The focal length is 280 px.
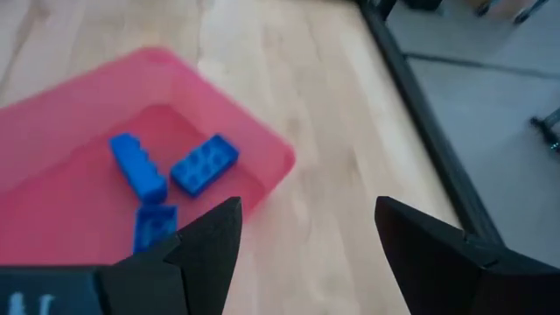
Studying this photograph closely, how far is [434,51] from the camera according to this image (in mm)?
2294

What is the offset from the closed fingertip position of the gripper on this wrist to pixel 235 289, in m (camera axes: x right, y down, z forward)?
(-0.049, 0.092, 0.130)

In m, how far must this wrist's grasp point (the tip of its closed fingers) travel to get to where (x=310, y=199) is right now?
0.196

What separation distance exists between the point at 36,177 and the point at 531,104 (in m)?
3.014

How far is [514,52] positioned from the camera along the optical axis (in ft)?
8.758

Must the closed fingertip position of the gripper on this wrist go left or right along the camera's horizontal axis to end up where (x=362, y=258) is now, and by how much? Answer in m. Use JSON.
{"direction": "right", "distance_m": 0.071}

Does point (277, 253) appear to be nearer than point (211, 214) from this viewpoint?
No

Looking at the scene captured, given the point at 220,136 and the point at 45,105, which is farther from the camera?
the point at 220,136

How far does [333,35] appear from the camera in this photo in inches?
18.80

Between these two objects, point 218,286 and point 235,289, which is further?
point 235,289

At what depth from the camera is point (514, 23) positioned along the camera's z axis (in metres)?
3.048

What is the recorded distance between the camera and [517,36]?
2889 mm

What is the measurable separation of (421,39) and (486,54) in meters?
0.695

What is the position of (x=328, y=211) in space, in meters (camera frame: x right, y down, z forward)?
(0.050, 0.055, 0.301)

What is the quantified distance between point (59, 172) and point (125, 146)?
0.068m

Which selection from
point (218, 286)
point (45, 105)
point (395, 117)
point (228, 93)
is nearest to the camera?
point (218, 286)

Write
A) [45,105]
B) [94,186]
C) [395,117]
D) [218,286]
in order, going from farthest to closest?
[395,117], [94,186], [45,105], [218,286]

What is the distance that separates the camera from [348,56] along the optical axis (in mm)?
456

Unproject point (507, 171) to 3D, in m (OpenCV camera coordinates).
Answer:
(1.405, 0.072, 1.740)

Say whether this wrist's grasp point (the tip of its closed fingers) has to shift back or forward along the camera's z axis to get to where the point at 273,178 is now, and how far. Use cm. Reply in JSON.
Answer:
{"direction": "forward", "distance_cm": 16.9}

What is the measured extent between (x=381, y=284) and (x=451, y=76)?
236.0 cm

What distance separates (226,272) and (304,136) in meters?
0.271

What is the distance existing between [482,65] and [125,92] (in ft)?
9.535

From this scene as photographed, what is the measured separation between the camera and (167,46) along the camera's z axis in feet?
1.202

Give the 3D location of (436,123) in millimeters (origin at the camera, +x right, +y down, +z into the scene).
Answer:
(218, -50, 396)

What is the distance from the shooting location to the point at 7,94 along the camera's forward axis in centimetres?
27.7

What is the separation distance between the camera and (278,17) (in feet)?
1.523
